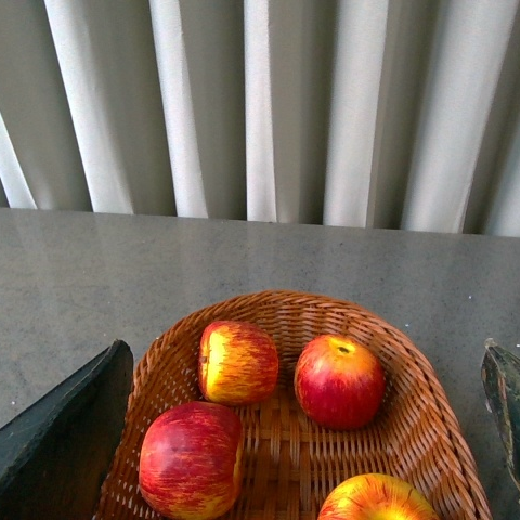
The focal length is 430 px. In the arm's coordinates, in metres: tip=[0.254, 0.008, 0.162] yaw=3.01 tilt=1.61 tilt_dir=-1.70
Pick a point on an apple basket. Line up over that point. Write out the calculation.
Apple basket: pixel (297, 459)
Spot straight below the gripper: below the image
Error right in the image ≈ 0.021 m
Error up in the image ≈ 0.139 m
Image right, in the arm's axes = (cos(yaw), sin(yaw)) = (cos(3.01), sin(3.01)) = (-0.991, 0.131)
Image up, in the arm's axes = (-sin(yaw), cos(yaw)) = (-0.131, -0.991)
Move = error right × image right + error up × image up = 0.021 × (-0.991, 0.131) + 0.139 × (-0.131, -0.991) = (-0.039, -0.135) m
New position = tip + move = (0.254, 0.008) + (-0.039, -0.135) = (0.215, -0.127) m
Distance to move = √((-0.039)² + (-0.135)²) = 0.141 m
Lined up before moving (within 0.02 m)? 0.141 ≥ 0.02, so no
